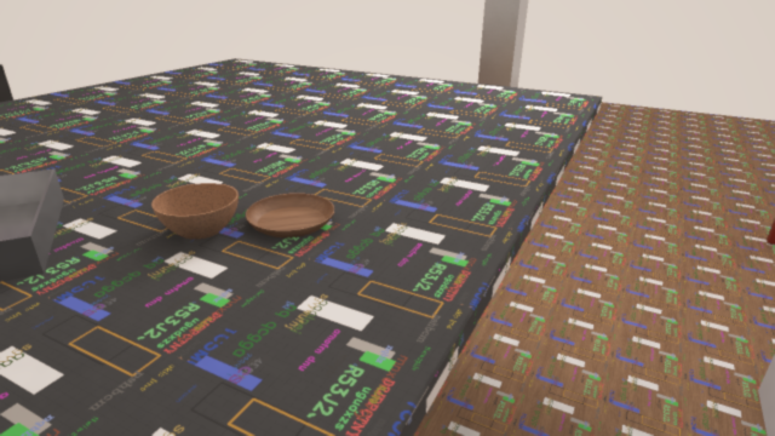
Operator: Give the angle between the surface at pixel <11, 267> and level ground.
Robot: 90 deg.
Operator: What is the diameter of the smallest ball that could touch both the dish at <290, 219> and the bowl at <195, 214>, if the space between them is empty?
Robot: 12 mm.
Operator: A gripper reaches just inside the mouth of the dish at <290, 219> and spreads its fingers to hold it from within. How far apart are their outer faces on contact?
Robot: 100 mm.
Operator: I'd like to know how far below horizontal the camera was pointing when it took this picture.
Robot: 26 deg.
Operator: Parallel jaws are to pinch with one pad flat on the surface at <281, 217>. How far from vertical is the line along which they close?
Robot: 0 deg.
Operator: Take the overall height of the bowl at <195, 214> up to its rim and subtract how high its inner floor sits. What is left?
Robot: 35 mm.
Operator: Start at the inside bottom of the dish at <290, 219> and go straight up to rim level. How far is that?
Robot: 14 mm.
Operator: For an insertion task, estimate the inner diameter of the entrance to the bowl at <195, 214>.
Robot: 88 mm.
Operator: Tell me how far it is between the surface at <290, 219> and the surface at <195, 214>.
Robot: 113 mm.
